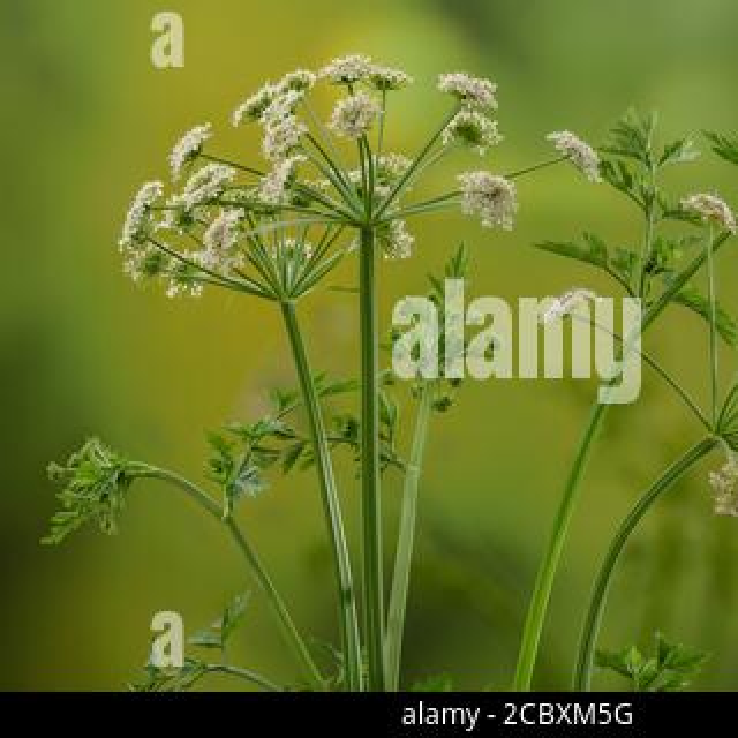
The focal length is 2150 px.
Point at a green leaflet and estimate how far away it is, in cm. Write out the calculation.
Position in the image: (656, 667)
Edges: (598, 663), (699, 667)
Size in pixels = √((699 − 598)² + (667 − 663)²) = 101 px
True size ≈ 3.2 cm
Distance from the camera = focal length × true size / size in pixels = 2150 × 3.2 / 101 = 68.1 cm
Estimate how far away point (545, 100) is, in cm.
81.3
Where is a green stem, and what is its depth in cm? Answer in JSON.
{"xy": [575, 483], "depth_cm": 69.0}
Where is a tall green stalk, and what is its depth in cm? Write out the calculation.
Position in the image: (370, 467)
Edges: (365, 227), (374, 688)
Size in pixels = √((374 − 365)² + (688 − 227)²) = 461 px
True size ≈ 14.3 cm
Distance from the camera = focal length × true size / size in pixels = 2150 × 14.3 / 461 = 66.7 cm
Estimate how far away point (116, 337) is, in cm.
80.8
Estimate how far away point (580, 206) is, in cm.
81.6
